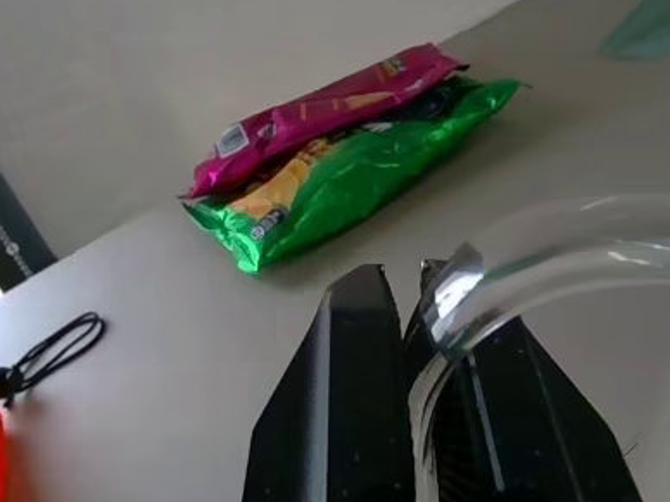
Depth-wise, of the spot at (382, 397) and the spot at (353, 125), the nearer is the spot at (382, 397).
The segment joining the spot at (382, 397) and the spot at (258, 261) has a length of 28.9 centimetres.
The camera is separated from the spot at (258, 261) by 35.2 centimetres.
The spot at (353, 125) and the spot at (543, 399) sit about 36.5 centimetres from each other.
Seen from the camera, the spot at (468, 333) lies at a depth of 7.5 centimetres.
